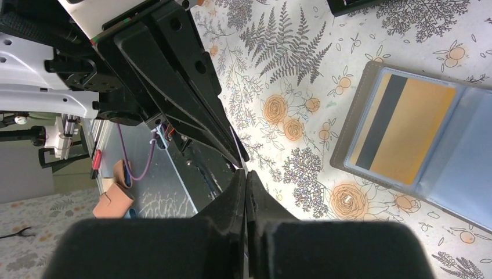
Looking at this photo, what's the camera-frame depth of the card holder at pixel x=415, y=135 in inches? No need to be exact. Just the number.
8

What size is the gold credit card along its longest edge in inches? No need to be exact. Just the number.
3

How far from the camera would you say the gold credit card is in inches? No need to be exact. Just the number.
8

